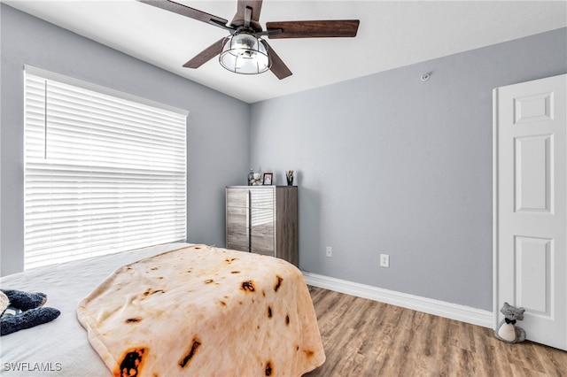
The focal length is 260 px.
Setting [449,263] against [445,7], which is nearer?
[445,7]

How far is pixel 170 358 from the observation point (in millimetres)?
955

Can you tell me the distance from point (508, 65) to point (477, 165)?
87cm

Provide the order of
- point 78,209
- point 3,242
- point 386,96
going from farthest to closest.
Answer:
point 386,96
point 78,209
point 3,242

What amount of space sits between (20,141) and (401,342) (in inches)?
127

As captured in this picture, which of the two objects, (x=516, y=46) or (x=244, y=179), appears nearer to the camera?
(x=516, y=46)

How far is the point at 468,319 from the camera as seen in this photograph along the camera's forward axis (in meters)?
2.36

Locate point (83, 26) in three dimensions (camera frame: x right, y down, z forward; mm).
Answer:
(-1588, -1285, 2068)

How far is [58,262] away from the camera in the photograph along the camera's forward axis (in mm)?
2074

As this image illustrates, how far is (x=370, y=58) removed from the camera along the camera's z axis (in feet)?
8.34

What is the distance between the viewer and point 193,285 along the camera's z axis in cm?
137

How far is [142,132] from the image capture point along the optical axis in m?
2.65

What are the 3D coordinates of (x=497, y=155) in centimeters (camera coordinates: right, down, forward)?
(180, -28, 219)

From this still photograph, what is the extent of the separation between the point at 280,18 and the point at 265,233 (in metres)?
2.18

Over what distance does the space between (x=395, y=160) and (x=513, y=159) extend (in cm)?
94

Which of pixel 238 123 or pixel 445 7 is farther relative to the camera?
pixel 238 123

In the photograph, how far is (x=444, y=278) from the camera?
250 centimetres

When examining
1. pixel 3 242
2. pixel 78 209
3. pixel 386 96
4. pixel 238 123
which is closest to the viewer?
pixel 3 242

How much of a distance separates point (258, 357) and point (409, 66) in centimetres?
287

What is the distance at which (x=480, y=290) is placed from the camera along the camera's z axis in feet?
7.65

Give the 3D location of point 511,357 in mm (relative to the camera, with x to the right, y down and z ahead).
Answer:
(1646, 1218, 1878)

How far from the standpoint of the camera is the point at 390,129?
109 inches

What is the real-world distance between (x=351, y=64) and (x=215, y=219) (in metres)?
2.42
